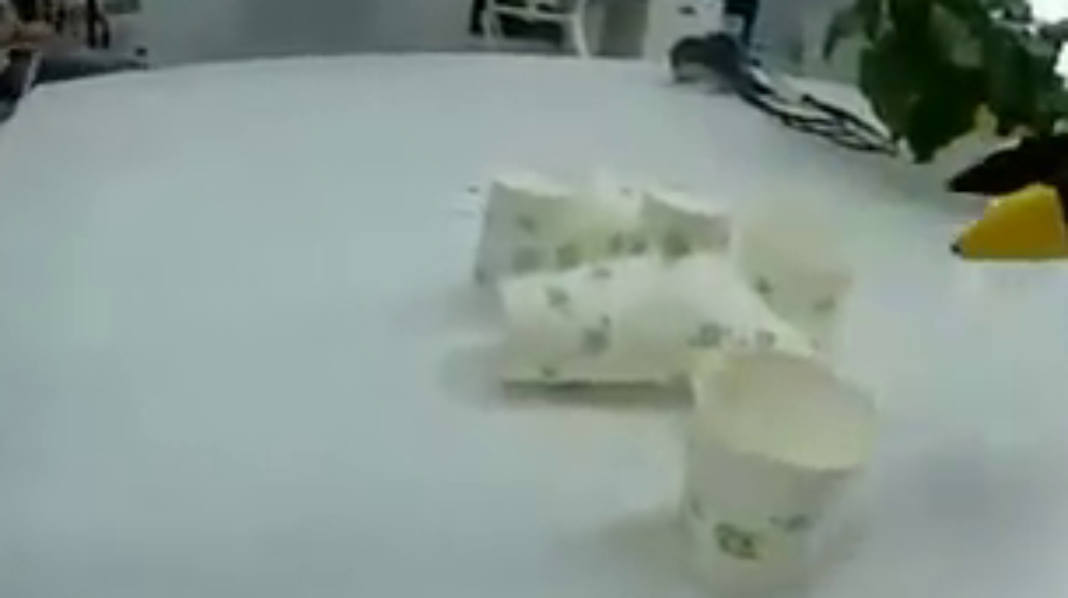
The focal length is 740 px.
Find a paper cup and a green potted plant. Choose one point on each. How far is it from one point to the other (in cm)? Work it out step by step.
Paper cup: at (782, 431), depth: about 26.0 cm
Green potted plant: at (954, 47), depth: about 69.3 cm
Difference across the image: about 48.2 cm
Depth difference = 69.3 - 26.0 = 43.3 cm
Total distance = sqrt(difference across the image^2 + depth difference^2) = sqrt(48.2^2 + 43.3^2) = 64.8 cm
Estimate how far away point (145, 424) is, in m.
0.308
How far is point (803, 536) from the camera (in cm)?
27.3
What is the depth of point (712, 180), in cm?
73.9
